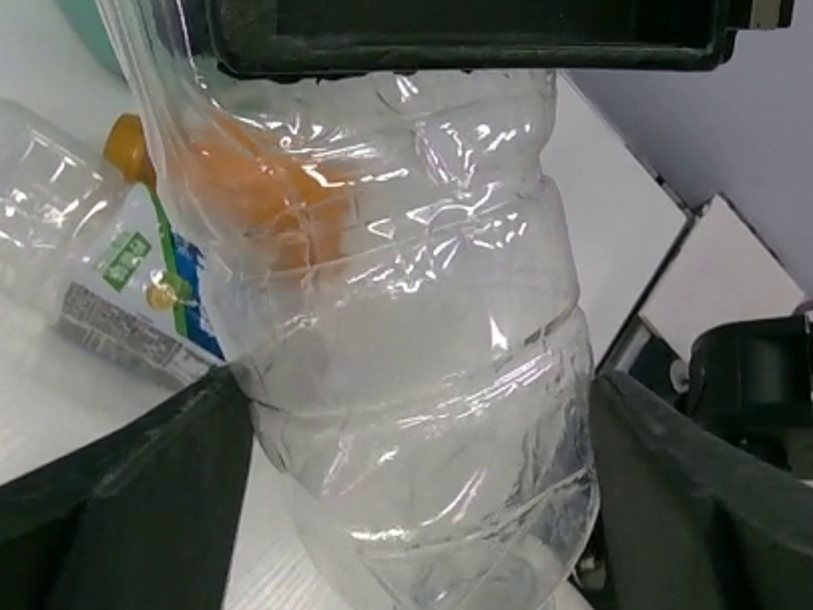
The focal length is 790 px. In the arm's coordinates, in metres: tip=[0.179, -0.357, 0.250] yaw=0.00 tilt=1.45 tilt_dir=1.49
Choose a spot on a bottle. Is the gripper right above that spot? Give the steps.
Bottle: at (5, 197)
Spot straight below the gripper: (424, 383)
Gap right in the image ≈ -0.087 m
Gap up in the image ≈ 0.126 m
Image right, in the arm's axes = (cos(yaw), sin(yaw)) = (cos(0.00), sin(0.00)) = (1.000, 0.000)
Image up, in the arm's axes = (-sin(yaw), cos(yaw)) = (0.000, 1.000)
Move = gap right × image right + gap up × image up = -0.087 × (1.000, 0.000) + 0.126 × (0.000, 1.000) = (-0.087, 0.126) m
Target = tip + move = (0.179, -0.357) + (-0.087, 0.126) = (0.092, -0.231) m
Distance to move = √((-0.087)² + 0.126²) = 0.153 m
Lined up (within 0.02 m)? 0.153 ≥ 0.02, so no
